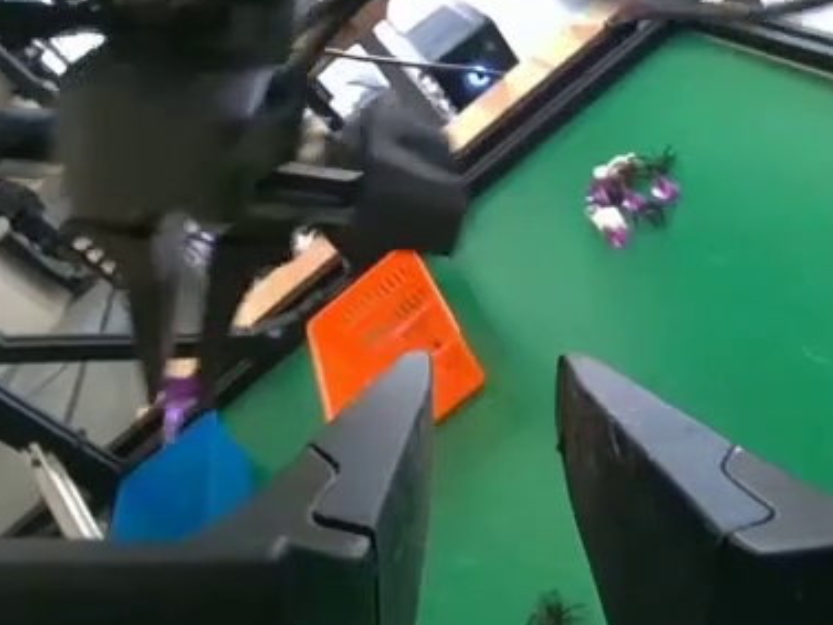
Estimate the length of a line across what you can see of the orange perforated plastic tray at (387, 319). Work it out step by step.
Real size ≈ 12.5 cm
Edge pixels: (318, 390), (452, 316)
Size in the image = √((452 - 318)² + (390 - 316)²) = 153 px
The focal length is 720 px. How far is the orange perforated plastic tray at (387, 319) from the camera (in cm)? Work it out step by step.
Distance from the camera = focal length × real size / size in the image = 720 × 12.5 / 153 = 58.8 cm
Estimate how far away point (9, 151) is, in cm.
23.6
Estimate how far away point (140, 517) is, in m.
0.60
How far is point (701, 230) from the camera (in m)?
0.48
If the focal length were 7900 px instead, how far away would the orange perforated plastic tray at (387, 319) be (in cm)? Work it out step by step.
Distance from the camera = focal length × real size / size in the image = 7900 × 12.5 / 153 = 645.4 cm
